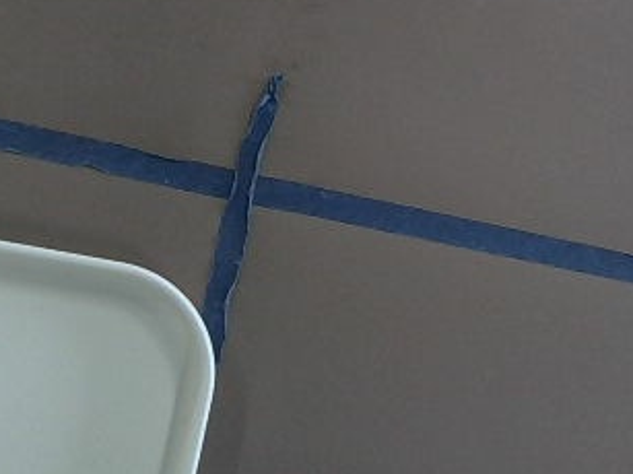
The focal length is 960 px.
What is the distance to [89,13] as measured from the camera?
1.027 ft

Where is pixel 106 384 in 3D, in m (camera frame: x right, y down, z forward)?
(-0.064, 0.045, 0.306)

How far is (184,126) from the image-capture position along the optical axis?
0.32 m

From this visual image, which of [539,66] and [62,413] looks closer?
[62,413]

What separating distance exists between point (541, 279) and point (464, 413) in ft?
0.17

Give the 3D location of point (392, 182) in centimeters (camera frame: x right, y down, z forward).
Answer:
(2.6, -1.8, 32.2)

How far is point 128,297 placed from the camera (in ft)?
1.00

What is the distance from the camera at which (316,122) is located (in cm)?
32.0

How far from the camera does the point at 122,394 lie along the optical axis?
306 millimetres

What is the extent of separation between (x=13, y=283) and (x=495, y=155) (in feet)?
0.53

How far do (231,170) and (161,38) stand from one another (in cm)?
4.9

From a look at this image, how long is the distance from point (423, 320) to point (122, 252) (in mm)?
100

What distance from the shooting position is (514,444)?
324mm

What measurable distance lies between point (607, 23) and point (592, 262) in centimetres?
8.6

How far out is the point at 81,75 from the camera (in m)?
0.31

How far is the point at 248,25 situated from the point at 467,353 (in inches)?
5.20

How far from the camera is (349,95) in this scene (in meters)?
0.32

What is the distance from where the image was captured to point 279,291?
0.32m

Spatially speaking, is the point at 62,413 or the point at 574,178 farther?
the point at 574,178

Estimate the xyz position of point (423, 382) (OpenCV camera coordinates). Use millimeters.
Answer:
(36, 48, 321)
